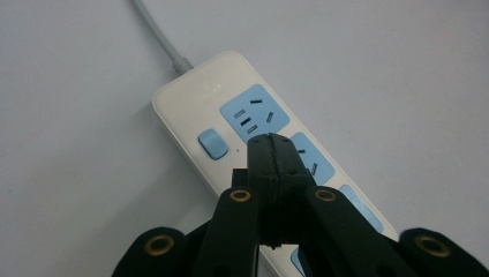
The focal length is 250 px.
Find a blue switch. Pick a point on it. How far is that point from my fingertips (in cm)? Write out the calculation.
Where the fingertips would meet: at (265, 155), depth ≈ 11.4 cm
Blue switch: at (210, 143), depth ≈ 15.0 cm
Ahead = object depth - fingertip depth = 15.0 - 11.4 = 3.6 cm
Right of the fingertips ≈ -3.0 cm
Down from the fingertips ≈ -0.4 cm
Distance = sqrt(ahead^2 + right^2 + down^2) = sqrt(3.6^2 + (-3.0)^2 + (-0.4)^2) = 4.7 cm
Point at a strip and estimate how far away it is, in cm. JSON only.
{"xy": [202, 98], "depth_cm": 15.9}
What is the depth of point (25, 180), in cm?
15.8
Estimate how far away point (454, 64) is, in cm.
23.4
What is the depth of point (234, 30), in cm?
21.6
